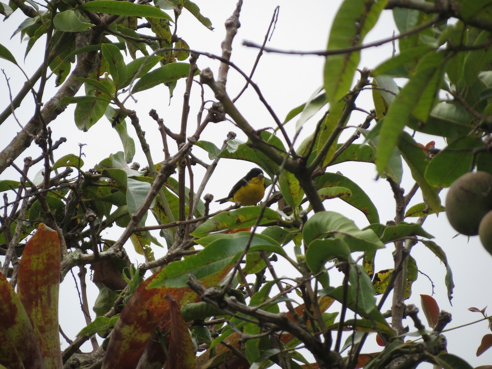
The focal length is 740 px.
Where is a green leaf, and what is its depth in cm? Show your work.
Position in the image: (206, 261)
Endpoints: (149, 284), (278, 245)
Apparent span = √((278 - 149)² + (284 - 245)²) = 135 px
True span ≈ 18.0 cm
Distance = focal length × true span / apparent span = 740 × 18.0 / 135 = 98.7 cm
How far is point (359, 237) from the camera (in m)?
0.93
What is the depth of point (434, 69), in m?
0.80
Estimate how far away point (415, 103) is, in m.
0.81
